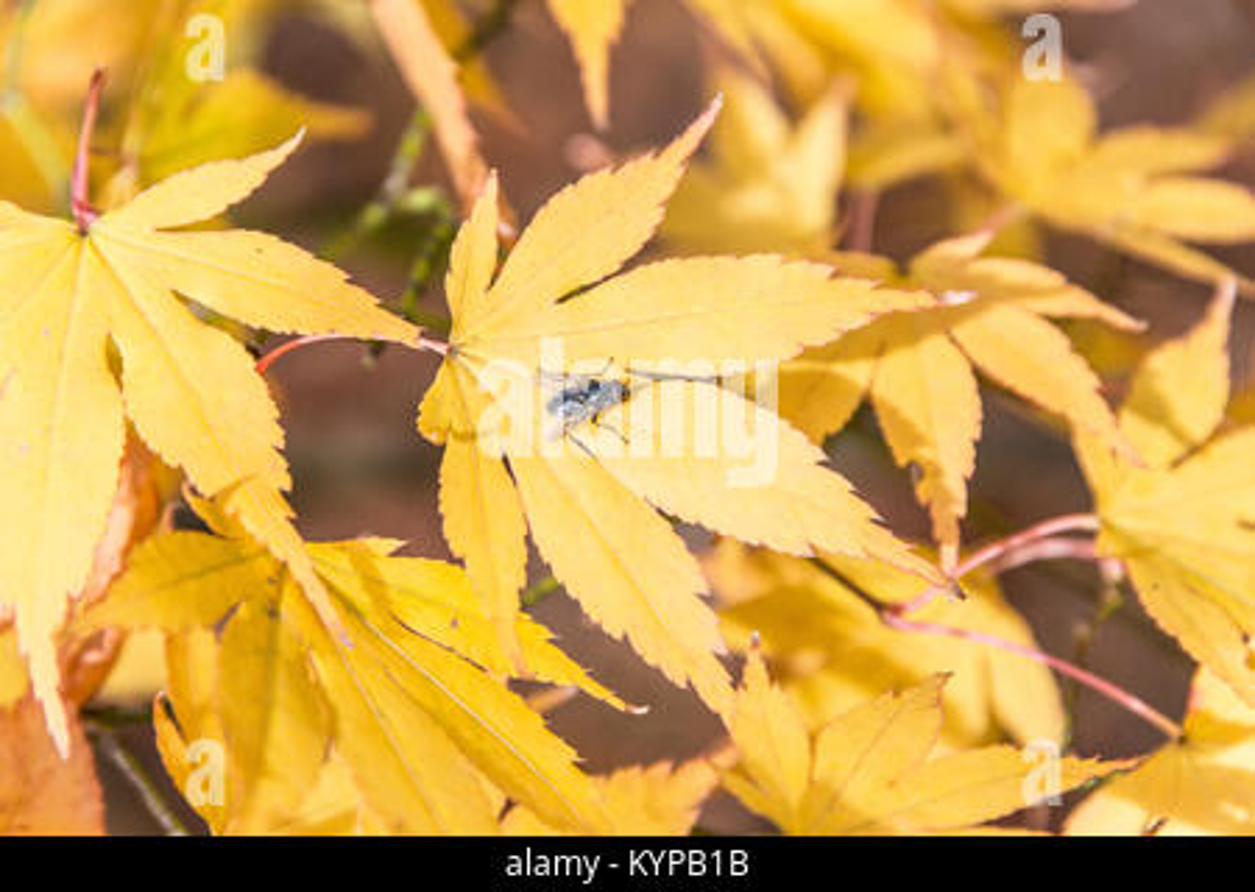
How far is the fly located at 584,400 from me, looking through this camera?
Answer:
16.4 cm.
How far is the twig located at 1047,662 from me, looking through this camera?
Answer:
19.1 cm.
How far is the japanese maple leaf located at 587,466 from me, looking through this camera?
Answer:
16.3 cm.
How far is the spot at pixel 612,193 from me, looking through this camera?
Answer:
16.6 cm.
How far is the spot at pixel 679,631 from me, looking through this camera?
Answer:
15.6 cm.
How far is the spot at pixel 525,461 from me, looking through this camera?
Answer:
16.3 cm.
